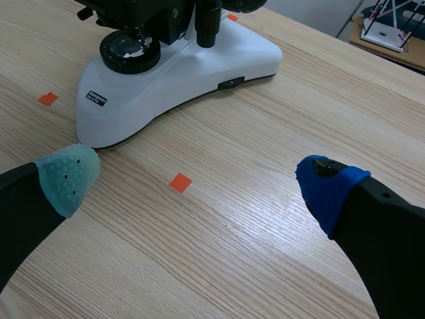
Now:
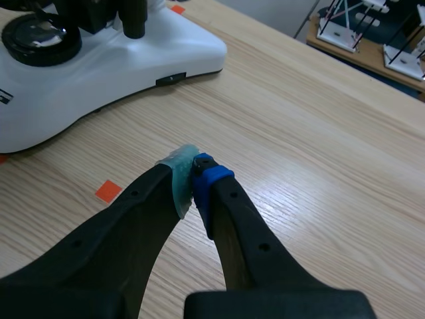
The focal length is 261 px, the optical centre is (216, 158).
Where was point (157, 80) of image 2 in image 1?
[218, 84]
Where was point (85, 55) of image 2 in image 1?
[163, 64]
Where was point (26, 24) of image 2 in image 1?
[119, 39]
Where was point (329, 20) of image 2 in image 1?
[374, 20]
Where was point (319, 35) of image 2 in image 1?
[363, 36]
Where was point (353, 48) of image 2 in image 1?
[401, 47]
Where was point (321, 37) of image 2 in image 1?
[365, 38]
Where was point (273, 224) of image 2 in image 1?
hidden
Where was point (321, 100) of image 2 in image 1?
[374, 101]
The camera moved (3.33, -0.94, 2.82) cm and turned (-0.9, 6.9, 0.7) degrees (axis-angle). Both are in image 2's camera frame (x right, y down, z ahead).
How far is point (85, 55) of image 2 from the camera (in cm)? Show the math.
Match in image 1: (163, 64)
Lens distortion: small
Corrected for the turn = (163, 64) rotated by (0.9, -6.9, -0.7) degrees = (128, 57)
Shift in x = 128 - 85 = 43 px
Pixels from centre = 128 - 216 = -88 px
Depth = (focal length * move right - pixels from centre * move ahead) / shift = (261 * 3.33 - (-88) * 2.82) / 43 = (869.13 - (-248.16)) / 43 = 1117.29 / 43 = 26.0 cm
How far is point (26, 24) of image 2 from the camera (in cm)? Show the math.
Match in image 1: (119, 39)
Lens distortion: small
Corrected for the turn = (119, 39) rotated by (0.9, -6.9, -0.7) degrees = (79, 29)
Shift in x = 79 - 26 = 53 px
Pixels from centre = 79 - 216 = -137 px
Depth = (focal length * move right - pixels from centre * move ahead) / shift = (261 * 3.33 - (-137) * 2.82) / 53 = (869.13 - (-386.34)) / 53 = 1255.47 / 53 = 23.7 cm
